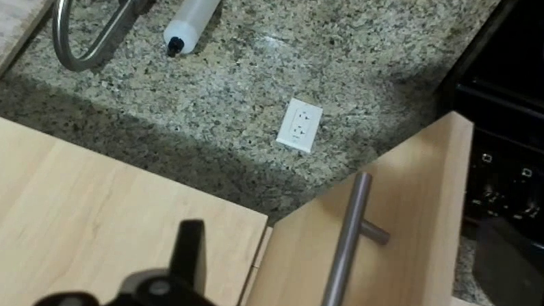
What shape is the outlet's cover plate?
A rectangle
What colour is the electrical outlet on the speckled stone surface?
The electrical outlet is white.
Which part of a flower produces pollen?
The anther
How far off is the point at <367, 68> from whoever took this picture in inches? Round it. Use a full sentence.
The range from the camera to the point at <367, 68> is 44 in.
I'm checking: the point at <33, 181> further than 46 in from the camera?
Nope
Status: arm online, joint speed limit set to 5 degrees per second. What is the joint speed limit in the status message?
The joint speed limit is 5 degrees per second.
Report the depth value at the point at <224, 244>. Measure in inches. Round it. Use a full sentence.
Seen from the camera, the point at <224, 244> lies at a depth of 20 in.
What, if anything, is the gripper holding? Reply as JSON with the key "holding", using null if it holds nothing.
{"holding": null}
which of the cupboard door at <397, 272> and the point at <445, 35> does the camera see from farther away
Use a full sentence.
From the camera's viewpoint, the farther of the cupboard door at <397, 272> and the point at <445, 35> is the point at <445, 35>.
